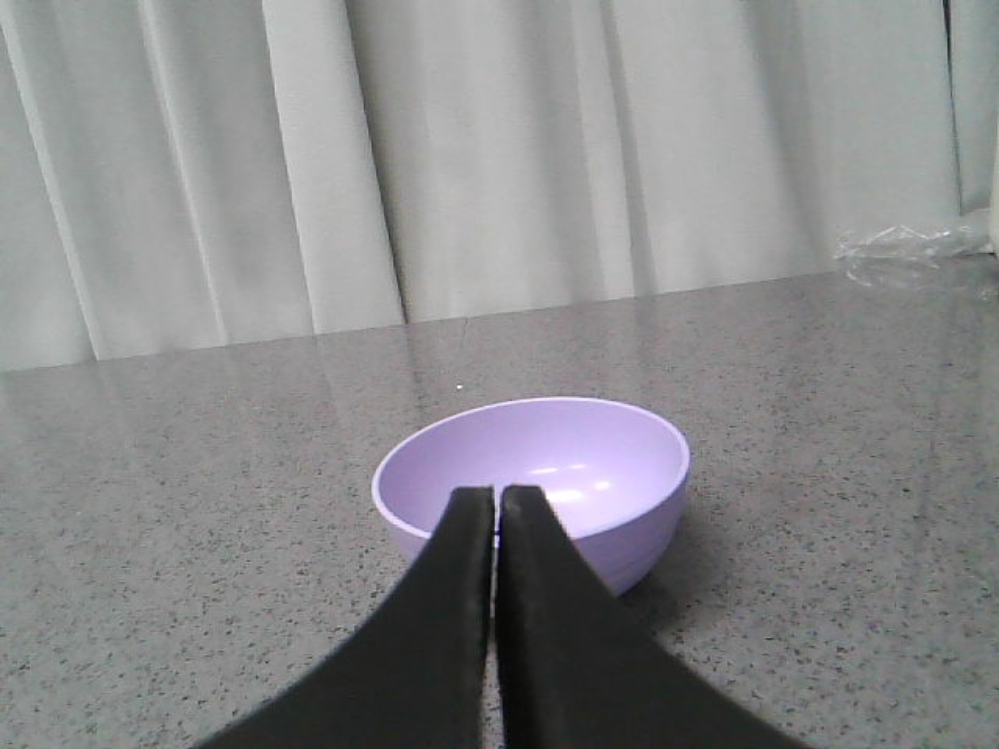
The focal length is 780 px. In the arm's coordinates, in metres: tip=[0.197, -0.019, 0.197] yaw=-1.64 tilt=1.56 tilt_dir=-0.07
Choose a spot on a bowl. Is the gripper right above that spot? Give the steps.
Bowl: pixel (609, 461)
Going straight down, the gripper lands: below the picture
Error right in the picture ≈ 0.040 m
Error up in the picture ≈ 0.222 m
Picture right, in the arm's axes = (cos(yaw), sin(yaw)) = (cos(-1.64), sin(-1.64)) = (-0.069, -0.998)
Picture up, in the arm's axes = (-sin(yaw), cos(yaw)) = (0.998, -0.069)
Move = error right * picture right + error up * picture up = 0.040 * (-0.069, -0.998) + 0.222 * (0.998, -0.069) = (0.219, -0.055) m
Goal = tip + move = (0.197, -0.019) + (0.219, -0.055) = (0.416, -0.074) m
Length of the move = sqrt(0.219^2 + (-0.055)^2) = 0.226 m
Lined up (within 0.02 m)? 0.226 >= 0.02, so no
